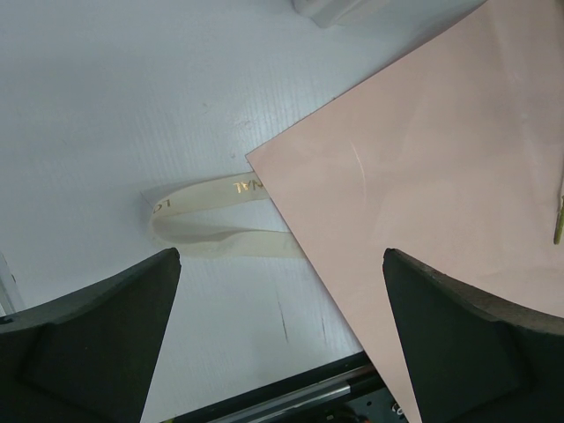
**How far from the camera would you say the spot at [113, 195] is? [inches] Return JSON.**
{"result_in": 10.8}

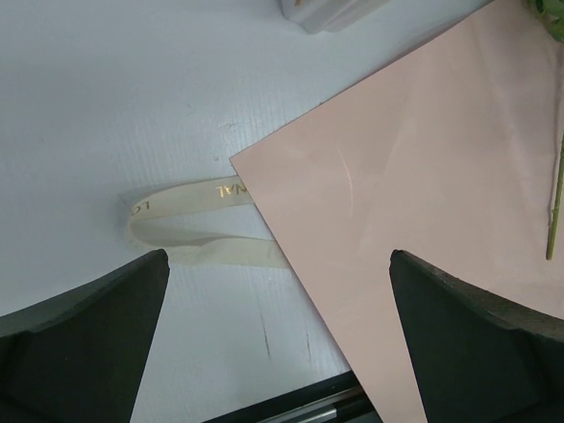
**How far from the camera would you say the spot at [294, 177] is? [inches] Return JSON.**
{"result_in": 13.0}

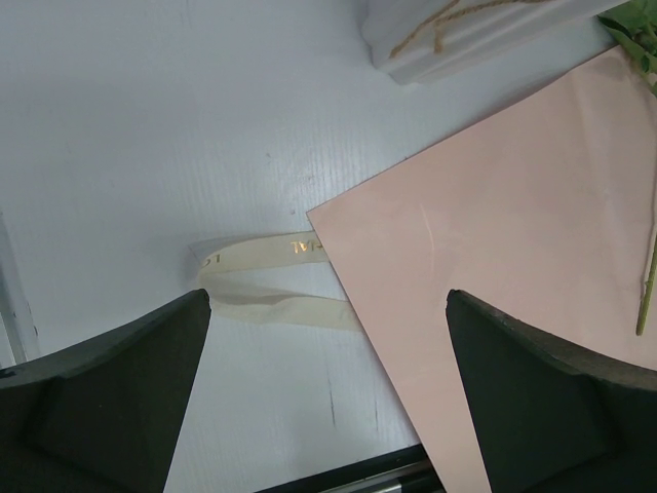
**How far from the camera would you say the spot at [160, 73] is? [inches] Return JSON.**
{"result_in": 10.5}

